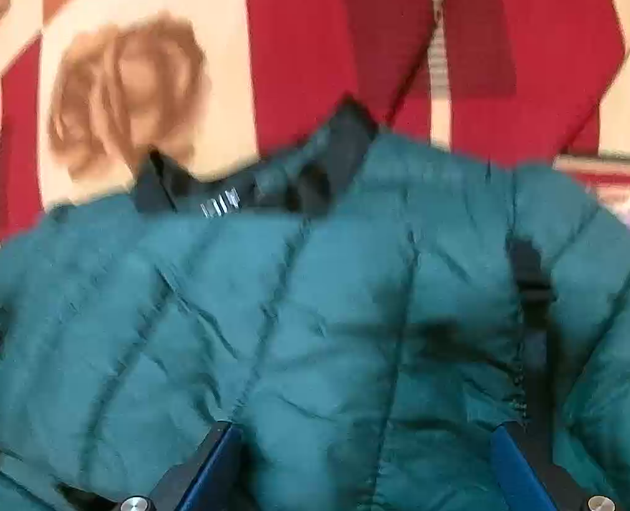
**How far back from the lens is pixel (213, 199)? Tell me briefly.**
9.4 inches from the camera.

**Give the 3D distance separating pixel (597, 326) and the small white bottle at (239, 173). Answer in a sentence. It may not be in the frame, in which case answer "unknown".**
unknown

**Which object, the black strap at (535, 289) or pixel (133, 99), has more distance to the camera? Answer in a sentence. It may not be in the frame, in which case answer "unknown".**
Pixel (133, 99) is the farther one.

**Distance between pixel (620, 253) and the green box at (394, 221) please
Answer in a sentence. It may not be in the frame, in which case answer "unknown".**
unknown

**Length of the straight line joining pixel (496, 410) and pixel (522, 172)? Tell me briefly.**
Approximately 5.3 inches.

